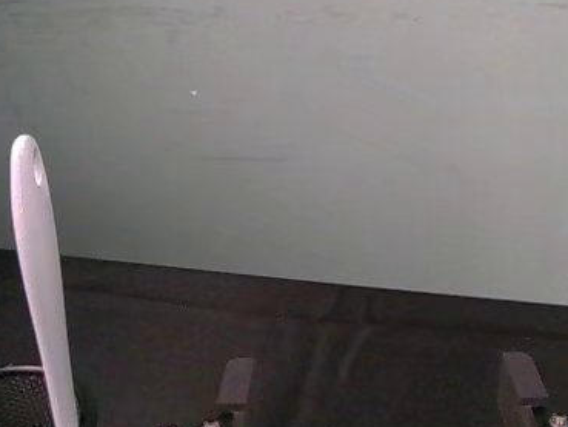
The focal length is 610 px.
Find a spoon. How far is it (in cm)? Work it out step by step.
Location: (45, 290)
Endpoints: (26, 300), (64, 295)
Size in the image = √((64 - 26)² + (300 - 295)²) = 38 px
Actual size ≈ 1.2 cm
Distance = focal length · actual size / size in the image = 610 · 1.2 / 38 = 19.3 cm
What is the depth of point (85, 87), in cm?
80.7
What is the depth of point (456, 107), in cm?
69.3
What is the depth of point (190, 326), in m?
0.420
